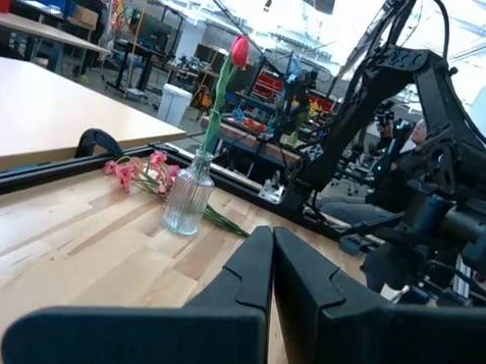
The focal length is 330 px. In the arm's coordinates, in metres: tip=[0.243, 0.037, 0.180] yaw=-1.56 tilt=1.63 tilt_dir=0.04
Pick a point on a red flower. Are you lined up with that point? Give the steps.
Red flower: pixel (239, 49)
Spot straight below the gripper: below the picture
Offset right in the picture ~ -0.059 m
Offset up in the picture ~ 0.433 m
Picture right, in the arm's axes = (cos(yaw), sin(yaw)) = (cos(-1.56), sin(-1.56)) = (0.011, -1.000)
Picture up, in the arm's axes = (-sin(yaw), cos(yaw)) = (1.000, 0.011)
Move = offset right * picture right + offset up * picture up = -0.059 * (0.011, -1.000) + 0.433 * (1.000, 0.011) = (0.432, 0.064) m
New position = tip + move = (0.243, 0.037) + (0.432, 0.064) = (0.675, 0.101) m
Length of the move = sqrt(0.432**2 + 0.064**2) = 0.437 m
Lined up (within 0.02 m)? 0.437 >= 0.02, so no
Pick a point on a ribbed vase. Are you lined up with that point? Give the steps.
Ribbed vase: pixel (186, 199)
Spot straight below the gripper: below the picture
Offset right in the picture ~ -0.054 m
Offset up in the picture ~ 0.361 m
Picture right, in the arm's axes = (cos(yaw), sin(yaw)) = (cos(-1.56), sin(-1.56)) = (0.011, -1.000)
Picture up, in the arm's axes = (-sin(yaw), cos(yaw)) = (1.000, 0.011)
Move = offset right * picture right + offset up * picture up = -0.054 * (0.011, -1.000) + 0.361 * (1.000, 0.011) = (0.360, 0.058) m
New position = tip + move = (0.243, 0.037) + (0.360, 0.058) = (0.603, 0.095) m
Length of the move = sqrt(0.360**2 + 0.058**2) = 0.365 m
Lined up (within 0.02 m)? 0.365 >= 0.02, so no
